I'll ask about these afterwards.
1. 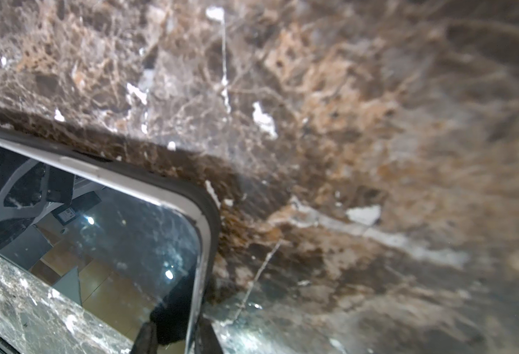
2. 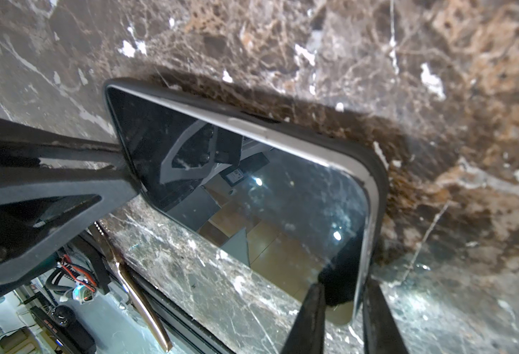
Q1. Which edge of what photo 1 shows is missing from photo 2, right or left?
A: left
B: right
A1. B

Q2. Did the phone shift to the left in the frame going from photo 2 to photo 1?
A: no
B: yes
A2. B

